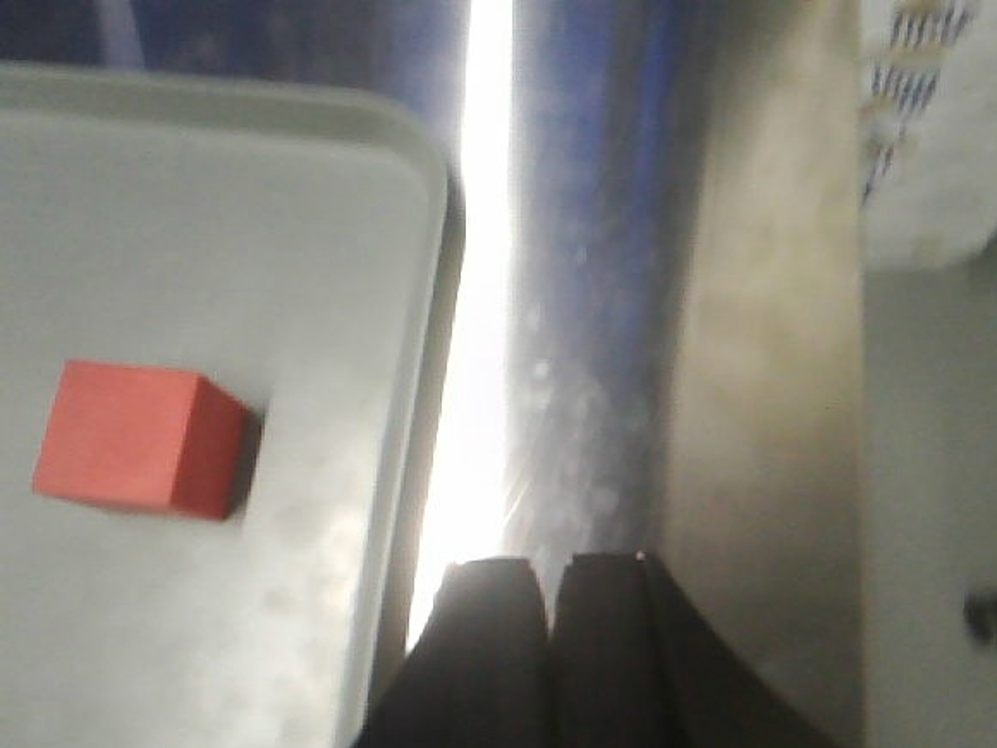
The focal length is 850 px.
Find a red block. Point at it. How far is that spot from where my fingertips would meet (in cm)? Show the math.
Where the fingertips would meet: at (551, 597), depth ≈ 12.0 cm
Red block: at (140, 437), depth ≈ 20.5 cm
Forward = object depth - fingertip depth = 20.5 - 12.0 = 8.5 cm
Right of the fingertips ≈ -9.8 cm
Down from the fingertips ≈ -1.7 cm
Total distance = sqrt(forward^2 + right^2 + down^2) = sqrt(8.5^2 + (-9.8)^2 + (-1.7)^2) = 13.1 cm
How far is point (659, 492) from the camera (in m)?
0.237
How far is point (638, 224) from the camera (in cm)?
26.2
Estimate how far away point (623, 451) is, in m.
0.241
